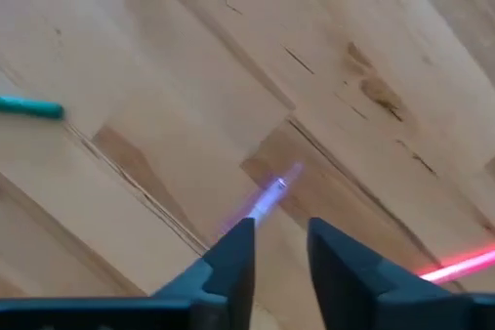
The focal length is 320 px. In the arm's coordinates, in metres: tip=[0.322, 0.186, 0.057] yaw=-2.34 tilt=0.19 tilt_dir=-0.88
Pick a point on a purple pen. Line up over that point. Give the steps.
Purple pen: at (268, 198)
Where the gripper would land: (272, 190)
Gap right in the image ≈ -0.002 m
Gap up in the image ≈ -0.005 m
Image right, in the arm's axes = (cos(yaw), sin(yaw)) = (cos(-2.34), sin(-2.34)) = (-0.696, -0.718)
Image up, in the arm's axes = (-sin(yaw), cos(yaw)) = (0.718, -0.696)
Move = gap right × image right + gap up × image up = -0.002 × (-0.696, -0.718) + (-0.005) × (0.718, -0.696) = (-0.002, 0.005) m
New position = tip + move = (0.322, 0.186) + (-0.002, 0.005) = (0.320, 0.191) m
Distance to move = √((-0.002)² + 0.005²) = 0.005 m
Lined up to begin with (within 0.02 m)? 0.005 < 0.02, so yes
